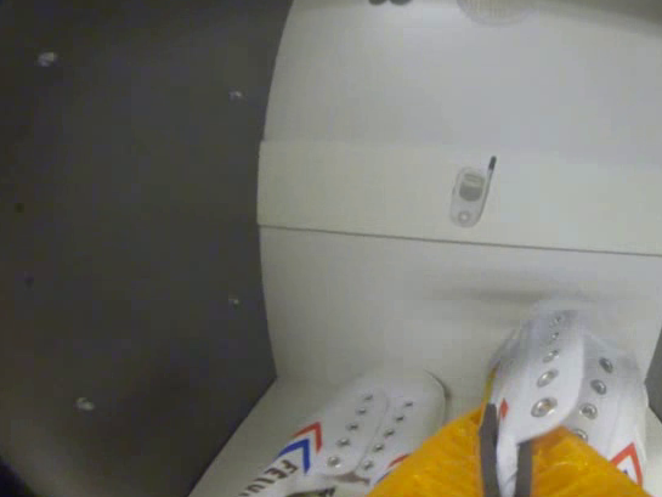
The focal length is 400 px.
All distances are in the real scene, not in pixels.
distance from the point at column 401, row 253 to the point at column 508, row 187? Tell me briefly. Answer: It's about 3.7 inches.
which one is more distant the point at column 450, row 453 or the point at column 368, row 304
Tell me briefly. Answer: My answer is the point at column 368, row 304.
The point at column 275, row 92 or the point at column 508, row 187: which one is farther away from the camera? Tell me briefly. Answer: Farther: the point at column 275, row 92
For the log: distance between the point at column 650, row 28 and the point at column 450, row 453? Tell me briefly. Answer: It's about 13.3 inches.
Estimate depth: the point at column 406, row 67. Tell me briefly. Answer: It's roughly 10.0 inches from the lens.
